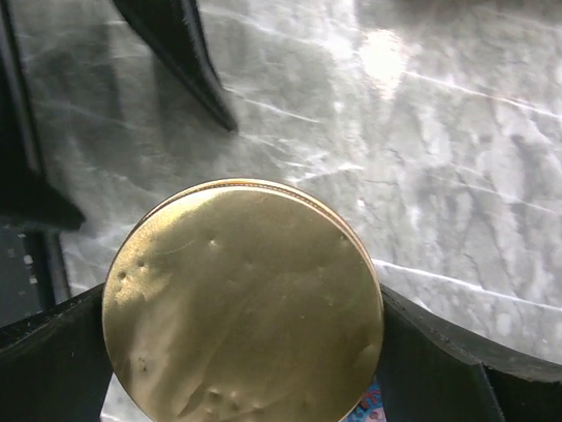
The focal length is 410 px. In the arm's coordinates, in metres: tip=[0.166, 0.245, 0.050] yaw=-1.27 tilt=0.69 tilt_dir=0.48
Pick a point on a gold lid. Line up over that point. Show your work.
Gold lid: pixel (242, 327)
Going straight down, the gripper lands at: (243, 290)
Offset right in the image ≈ 0.007 m
Offset up in the image ≈ 0.002 m
Image right, in the arm's axes = (cos(yaw), sin(yaw)) = (cos(-1.27), sin(-1.27)) = (0.296, -0.955)
Image up, in the arm's axes = (-sin(yaw), cos(yaw)) = (0.955, 0.296)
Move = offset right · image right + offset up · image up = 0.007 · (0.296, -0.955) + 0.002 · (0.955, 0.296) = (0.004, -0.006) m
Target = tip + move = (0.166, 0.245) + (0.004, -0.006) = (0.170, 0.239) m
Distance to move = √(0.004² + (-0.006)²) = 0.007 m
Lined up before moving (within 0.02 m)? 0.007 < 0.02, so yes
